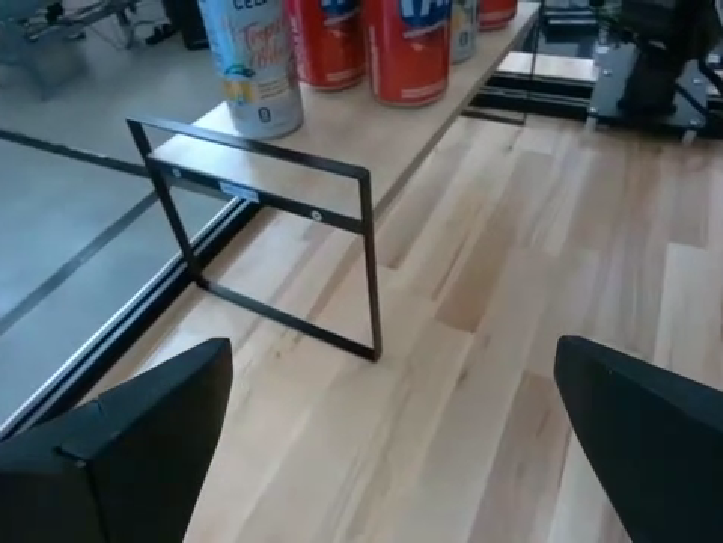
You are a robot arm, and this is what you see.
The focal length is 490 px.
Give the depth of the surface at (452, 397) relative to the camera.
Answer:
The depth is 37.3 centimetres.
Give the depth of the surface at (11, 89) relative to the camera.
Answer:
The depth is 310.7 centimetres.
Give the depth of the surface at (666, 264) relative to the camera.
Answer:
The depth is 44.8 centimetres.
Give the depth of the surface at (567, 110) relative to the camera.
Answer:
The depth is 63.8 centimetres.
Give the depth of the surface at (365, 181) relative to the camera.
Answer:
The depth is 28.2 centimetres.
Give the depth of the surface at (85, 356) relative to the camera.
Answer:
The depth is 41.6 centimetres.
